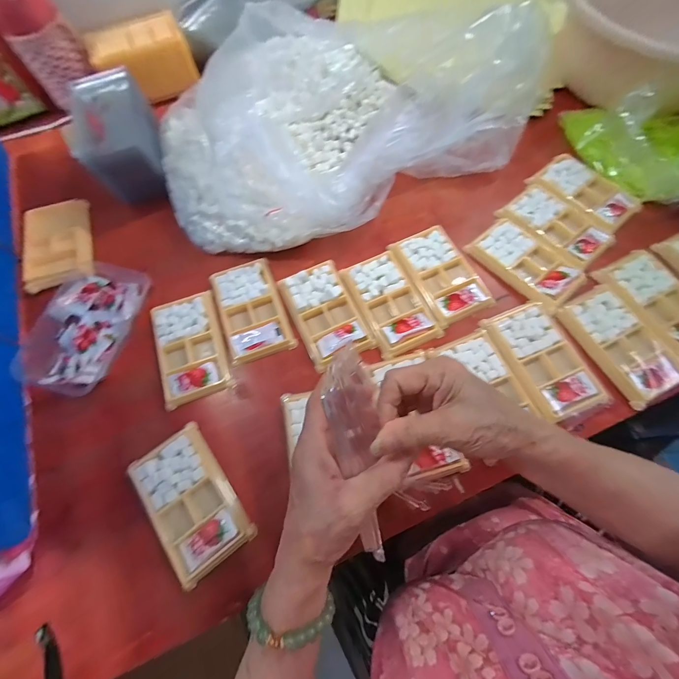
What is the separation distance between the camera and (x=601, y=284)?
1.368 ft

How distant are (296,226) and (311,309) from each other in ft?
0.369

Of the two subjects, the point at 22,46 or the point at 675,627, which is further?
the point at 22,46

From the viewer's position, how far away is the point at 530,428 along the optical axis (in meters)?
0.218

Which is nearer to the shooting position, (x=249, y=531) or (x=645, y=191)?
(x=249, y=531)

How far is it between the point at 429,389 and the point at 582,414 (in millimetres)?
244

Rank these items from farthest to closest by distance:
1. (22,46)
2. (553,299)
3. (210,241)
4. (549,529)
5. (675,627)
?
(22,46)
(210,241)
(553,299)
(549,529)
(675,627)

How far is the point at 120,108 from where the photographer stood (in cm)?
42.8

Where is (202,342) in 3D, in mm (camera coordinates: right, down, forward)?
(-170, 3, 397)

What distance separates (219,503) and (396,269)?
0.338 m

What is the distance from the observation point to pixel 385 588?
44.4cm

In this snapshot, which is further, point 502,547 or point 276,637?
point 502,547

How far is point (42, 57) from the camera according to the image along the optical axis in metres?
0.489

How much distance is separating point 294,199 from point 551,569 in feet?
1.507

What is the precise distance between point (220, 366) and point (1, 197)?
0.450 metres

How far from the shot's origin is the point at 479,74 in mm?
439

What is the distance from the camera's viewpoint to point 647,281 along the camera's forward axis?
39.2 cm

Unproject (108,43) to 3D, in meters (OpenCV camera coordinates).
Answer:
(-0.368, -0.470, 0.508)

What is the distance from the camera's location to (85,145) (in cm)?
41.3

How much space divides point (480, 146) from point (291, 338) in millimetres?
414

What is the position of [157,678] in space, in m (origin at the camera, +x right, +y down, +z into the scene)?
(-0.368, 0.686, 0.646)

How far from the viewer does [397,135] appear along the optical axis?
1.452ft

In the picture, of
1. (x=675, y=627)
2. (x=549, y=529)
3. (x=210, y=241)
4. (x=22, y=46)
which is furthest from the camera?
(x=22, y=46)
